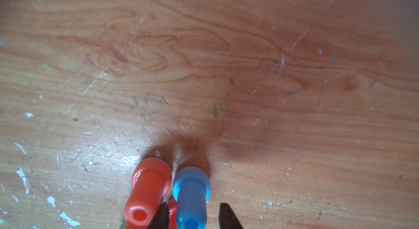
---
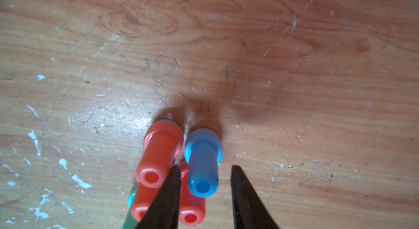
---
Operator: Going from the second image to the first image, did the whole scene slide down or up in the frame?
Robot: down
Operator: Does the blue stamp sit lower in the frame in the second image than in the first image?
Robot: no
